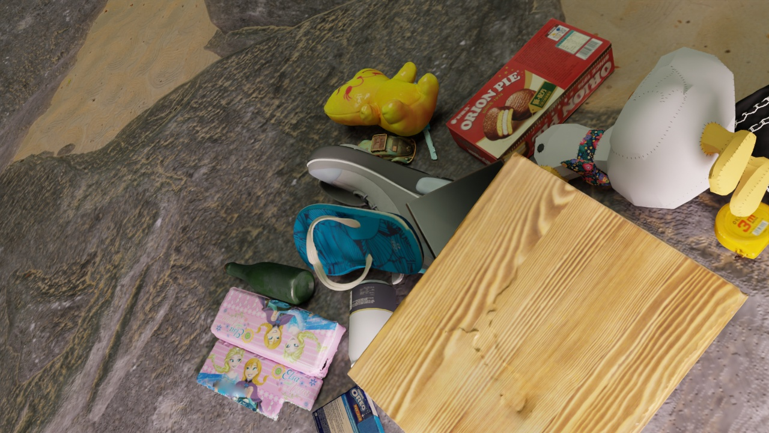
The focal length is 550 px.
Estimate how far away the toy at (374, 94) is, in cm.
92.1
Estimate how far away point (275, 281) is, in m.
0.854
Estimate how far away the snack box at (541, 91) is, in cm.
81.9
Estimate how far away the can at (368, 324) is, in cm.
74.5
